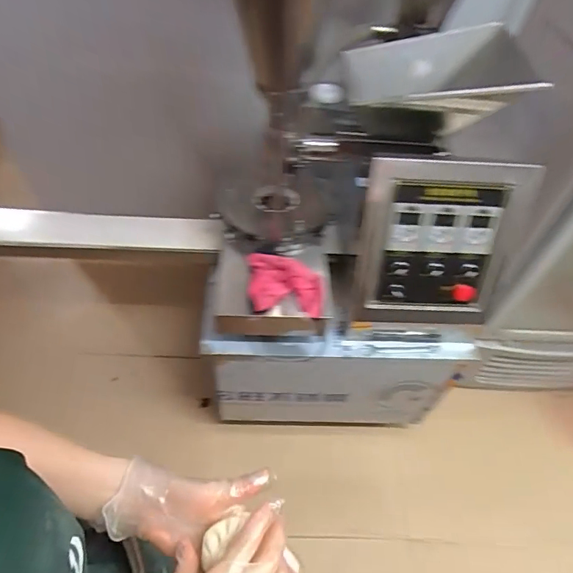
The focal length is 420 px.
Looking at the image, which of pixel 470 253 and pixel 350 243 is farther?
pixel 350 243

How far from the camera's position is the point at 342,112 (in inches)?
35.84

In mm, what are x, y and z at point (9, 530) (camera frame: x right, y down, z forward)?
(-192, 169, 287)

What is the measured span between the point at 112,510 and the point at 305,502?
42.92 inches

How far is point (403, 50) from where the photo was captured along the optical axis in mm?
914

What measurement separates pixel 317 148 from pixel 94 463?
0.753 metres

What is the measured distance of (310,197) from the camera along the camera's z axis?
114.8 cm

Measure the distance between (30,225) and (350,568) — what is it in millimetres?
1416

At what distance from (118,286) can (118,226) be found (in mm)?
610

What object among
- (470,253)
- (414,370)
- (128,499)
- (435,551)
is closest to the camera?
(128,499)

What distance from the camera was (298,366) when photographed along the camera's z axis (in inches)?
42.14

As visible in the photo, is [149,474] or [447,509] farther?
[447,509]

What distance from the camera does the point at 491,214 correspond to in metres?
0.878

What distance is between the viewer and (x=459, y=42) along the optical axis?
2.946 ft

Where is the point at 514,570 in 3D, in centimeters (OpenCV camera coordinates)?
(66.5, 82.8, 121.2)

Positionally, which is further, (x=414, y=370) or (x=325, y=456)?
(x=325, y=456)

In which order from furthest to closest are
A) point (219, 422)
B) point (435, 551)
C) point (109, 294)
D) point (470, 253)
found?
point (109, 294), point (219, 422), point (435, 551), point (470, 253)

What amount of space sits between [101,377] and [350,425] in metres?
0.938

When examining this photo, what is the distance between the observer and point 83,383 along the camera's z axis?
5.008 feet

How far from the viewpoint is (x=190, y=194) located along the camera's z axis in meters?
1.964

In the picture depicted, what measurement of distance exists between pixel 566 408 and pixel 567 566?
1.680 ft

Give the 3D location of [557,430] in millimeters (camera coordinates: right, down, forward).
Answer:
(946, 501, 1450)

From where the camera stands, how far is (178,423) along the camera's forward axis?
1475 millimetres
